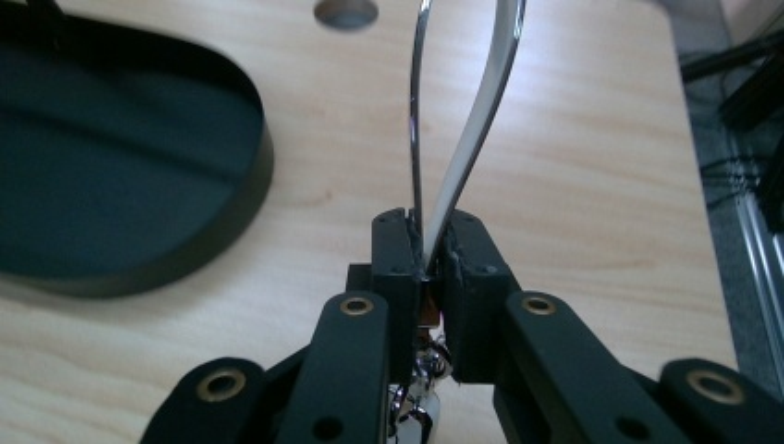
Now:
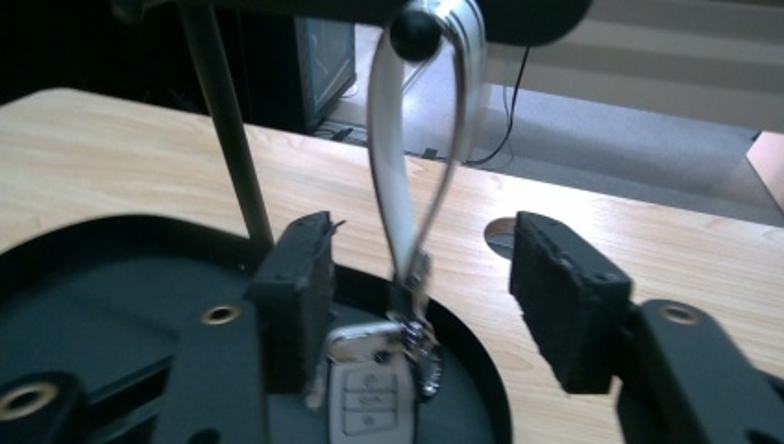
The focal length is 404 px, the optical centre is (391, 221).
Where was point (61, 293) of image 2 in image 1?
out of view
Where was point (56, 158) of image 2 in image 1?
out of view
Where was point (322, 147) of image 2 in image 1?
out of view
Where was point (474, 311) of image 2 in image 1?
[283, 75]
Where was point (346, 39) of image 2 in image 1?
out of view
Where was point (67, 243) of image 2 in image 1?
out of view
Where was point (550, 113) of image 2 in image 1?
out of view
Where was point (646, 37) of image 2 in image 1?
out of view
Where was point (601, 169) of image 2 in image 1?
out of view
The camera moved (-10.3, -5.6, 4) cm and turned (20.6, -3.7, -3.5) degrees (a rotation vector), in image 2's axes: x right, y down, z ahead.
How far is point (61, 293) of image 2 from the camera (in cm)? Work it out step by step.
Same point in image 1: out of view, so can't triangulate
Depth ≈ 24.6 cm
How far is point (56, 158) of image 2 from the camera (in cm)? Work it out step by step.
Same point in image 1: out of view, so can't triangulate
Depth ≈ 36.5 cm
